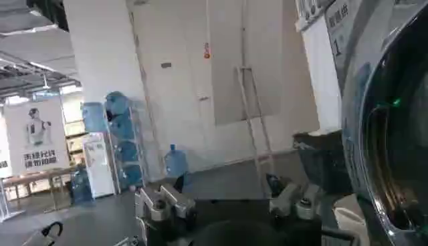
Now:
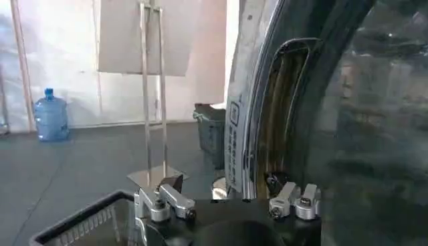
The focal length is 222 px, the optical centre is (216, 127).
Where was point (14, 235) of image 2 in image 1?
out of view
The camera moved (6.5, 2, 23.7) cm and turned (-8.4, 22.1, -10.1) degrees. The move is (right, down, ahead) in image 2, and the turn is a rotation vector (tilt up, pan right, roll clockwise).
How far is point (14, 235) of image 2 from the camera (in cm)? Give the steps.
Same point in image 1: out of view, so can't triangulate
Depth ≈ 81.4 cm
